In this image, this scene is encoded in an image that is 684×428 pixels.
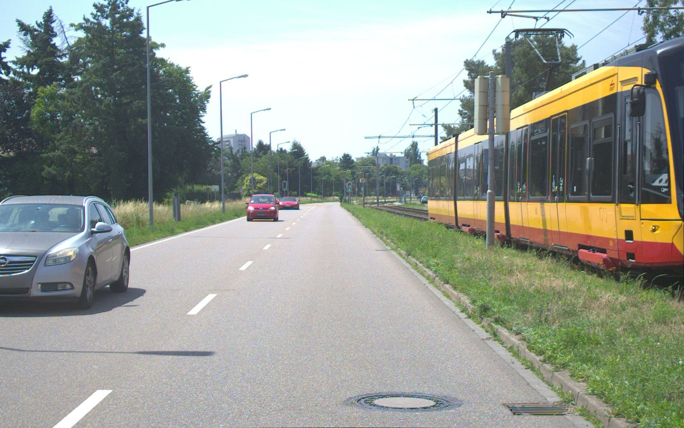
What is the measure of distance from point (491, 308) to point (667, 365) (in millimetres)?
5099

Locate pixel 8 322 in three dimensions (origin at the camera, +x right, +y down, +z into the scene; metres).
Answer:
(-3.97, 1.34, 14.62)

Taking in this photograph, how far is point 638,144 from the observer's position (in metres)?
17.2

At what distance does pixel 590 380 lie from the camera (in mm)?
9235

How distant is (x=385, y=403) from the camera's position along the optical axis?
361 inches

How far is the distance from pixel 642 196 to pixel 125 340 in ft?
26.3

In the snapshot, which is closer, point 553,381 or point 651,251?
point 553,381

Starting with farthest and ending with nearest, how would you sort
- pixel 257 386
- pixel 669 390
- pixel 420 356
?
pixel 420 356
pixel 257 386
pixel 669 390

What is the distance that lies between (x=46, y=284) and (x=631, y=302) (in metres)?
7.34

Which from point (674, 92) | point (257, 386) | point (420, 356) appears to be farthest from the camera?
point (674, 92)

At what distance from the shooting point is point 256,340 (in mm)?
13016

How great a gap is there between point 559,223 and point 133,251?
8.63 meters

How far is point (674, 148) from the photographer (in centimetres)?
1644

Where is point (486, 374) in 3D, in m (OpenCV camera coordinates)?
(1.27, 1.42, 10.59)

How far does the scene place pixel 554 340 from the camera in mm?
11254

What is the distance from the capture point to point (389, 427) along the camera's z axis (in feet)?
26.9

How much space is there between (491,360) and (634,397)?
3508 millimetres

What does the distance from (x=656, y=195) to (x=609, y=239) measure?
2225 millimetres

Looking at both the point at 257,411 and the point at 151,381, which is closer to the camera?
the point at 257,411

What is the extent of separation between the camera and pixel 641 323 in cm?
1158

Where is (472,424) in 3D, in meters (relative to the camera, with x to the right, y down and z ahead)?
(0.90, 1.45, 8.28)

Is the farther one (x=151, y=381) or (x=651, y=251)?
(x=651, y=251)

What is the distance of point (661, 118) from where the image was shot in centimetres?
1647
